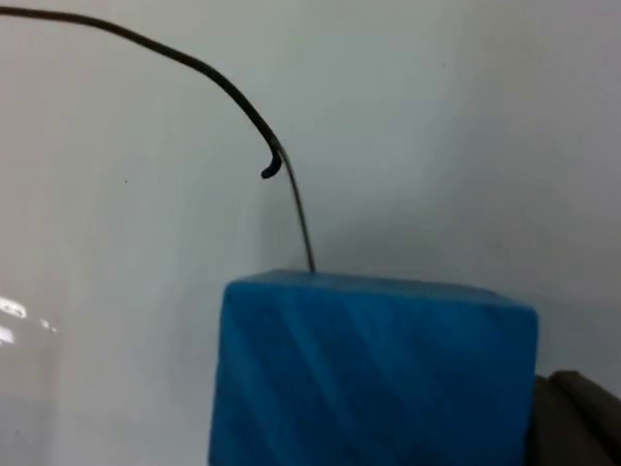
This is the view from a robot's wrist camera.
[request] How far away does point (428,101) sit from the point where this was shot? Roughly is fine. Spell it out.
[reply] one hundred fifty millimetres
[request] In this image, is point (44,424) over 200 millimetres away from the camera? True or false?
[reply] false
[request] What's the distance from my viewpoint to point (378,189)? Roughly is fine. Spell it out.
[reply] one hundred fifty-one millimetres
